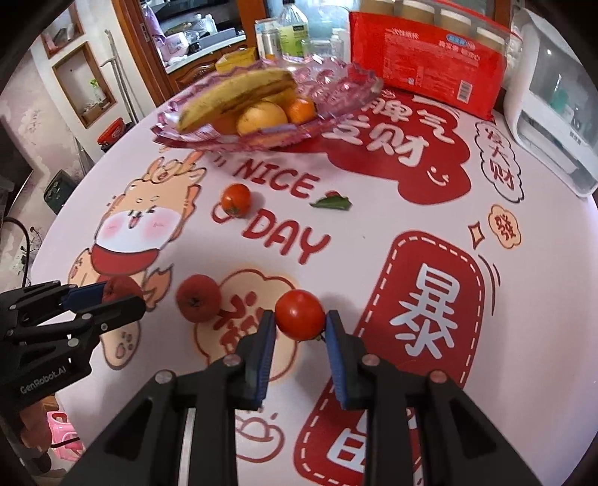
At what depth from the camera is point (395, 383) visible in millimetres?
63

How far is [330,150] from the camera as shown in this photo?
232mm

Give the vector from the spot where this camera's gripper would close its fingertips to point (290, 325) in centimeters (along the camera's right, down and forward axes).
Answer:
(-0.6, -0.2, -1.8)

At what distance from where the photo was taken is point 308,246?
17.9 centimetres

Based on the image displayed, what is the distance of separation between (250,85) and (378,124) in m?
0.171

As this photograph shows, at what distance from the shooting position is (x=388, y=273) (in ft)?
0.529

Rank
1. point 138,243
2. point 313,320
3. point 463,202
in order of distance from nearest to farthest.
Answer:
point 313,320, point 463,202, point 138,243

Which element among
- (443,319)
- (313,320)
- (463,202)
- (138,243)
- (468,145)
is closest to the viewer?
(313,320)

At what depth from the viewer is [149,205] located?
23.0 cm

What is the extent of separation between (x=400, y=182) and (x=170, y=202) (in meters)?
0.248

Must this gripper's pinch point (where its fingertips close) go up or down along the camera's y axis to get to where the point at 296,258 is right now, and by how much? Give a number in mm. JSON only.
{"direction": "up", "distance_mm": 36}

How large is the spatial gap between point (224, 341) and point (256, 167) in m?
0.177

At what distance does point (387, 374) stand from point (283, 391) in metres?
0.090

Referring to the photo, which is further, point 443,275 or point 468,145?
point 468,145

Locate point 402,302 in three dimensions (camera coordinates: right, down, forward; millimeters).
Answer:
(73, 32, 150)

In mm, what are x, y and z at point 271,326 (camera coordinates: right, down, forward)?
(-14, 34, 108)

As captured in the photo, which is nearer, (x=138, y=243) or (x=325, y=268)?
(x=325, y=268)

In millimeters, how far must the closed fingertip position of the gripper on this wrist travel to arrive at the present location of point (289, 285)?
41

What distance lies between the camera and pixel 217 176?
0.765ft

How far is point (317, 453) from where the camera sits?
108 mm

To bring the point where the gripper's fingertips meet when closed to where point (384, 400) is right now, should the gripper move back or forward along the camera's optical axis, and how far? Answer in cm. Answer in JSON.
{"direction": "back", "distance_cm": 7.3}

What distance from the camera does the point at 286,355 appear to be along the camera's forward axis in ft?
0.469

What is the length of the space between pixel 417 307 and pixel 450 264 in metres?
0.050

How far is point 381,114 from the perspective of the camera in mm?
268

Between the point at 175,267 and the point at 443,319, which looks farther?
the point at 175,267

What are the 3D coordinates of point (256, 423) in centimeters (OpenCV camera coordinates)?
(-2.9, 11.2, 12.2)

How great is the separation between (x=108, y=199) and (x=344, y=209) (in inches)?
13.95
